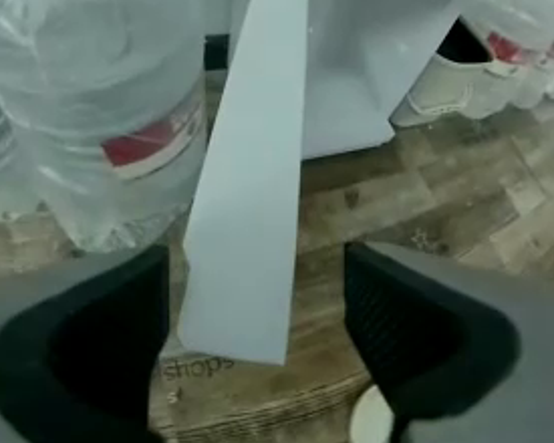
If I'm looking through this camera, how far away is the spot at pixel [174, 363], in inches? 17.9
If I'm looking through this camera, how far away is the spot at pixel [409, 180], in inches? 24.4
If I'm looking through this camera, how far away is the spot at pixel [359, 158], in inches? 24.1
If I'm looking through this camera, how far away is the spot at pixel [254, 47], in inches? 6.2
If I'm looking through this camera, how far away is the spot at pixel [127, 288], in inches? 3.0
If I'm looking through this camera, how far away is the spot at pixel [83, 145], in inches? 10.9
